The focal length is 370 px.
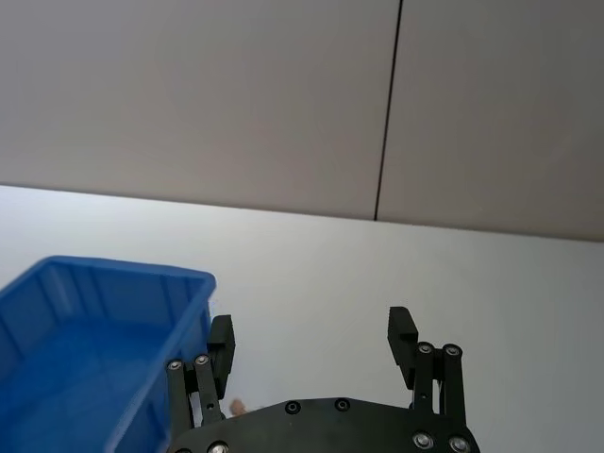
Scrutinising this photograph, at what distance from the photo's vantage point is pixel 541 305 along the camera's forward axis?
42.2 centimetres

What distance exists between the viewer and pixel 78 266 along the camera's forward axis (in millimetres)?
353

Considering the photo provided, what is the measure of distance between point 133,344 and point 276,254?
20.5cm

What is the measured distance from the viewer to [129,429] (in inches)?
8.72

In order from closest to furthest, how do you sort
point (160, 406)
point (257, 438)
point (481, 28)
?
point (257, 438) → point (160, 406) → point (481, 28)

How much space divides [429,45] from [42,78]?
1.818 ft

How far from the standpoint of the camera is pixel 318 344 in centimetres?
37.1

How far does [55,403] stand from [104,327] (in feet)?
0.266

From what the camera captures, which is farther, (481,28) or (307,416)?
(481,28)

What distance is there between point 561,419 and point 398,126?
362 millimetres

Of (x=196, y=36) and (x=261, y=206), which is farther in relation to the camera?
(x=261, y=206)

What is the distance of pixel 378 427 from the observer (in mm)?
104

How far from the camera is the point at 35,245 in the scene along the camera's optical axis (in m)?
0.505

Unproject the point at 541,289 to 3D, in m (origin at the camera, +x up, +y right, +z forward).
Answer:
(-0.075, 0.290, 0.444)

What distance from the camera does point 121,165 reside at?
24.02 inches

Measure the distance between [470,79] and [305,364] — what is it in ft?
1.260

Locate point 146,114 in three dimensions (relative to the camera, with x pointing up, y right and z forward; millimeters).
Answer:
(169, -231, 555)

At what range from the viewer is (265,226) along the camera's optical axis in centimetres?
55.0

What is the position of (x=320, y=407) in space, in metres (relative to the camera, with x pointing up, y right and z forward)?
(-0.054, 0.006, 0.112)

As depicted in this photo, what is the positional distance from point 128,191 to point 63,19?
0.259m

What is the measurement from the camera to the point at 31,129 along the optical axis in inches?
23.78

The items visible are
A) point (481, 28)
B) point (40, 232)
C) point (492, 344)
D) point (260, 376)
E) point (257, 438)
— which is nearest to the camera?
point (257, 438)

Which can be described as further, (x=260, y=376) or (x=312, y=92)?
(x=312, y=92)
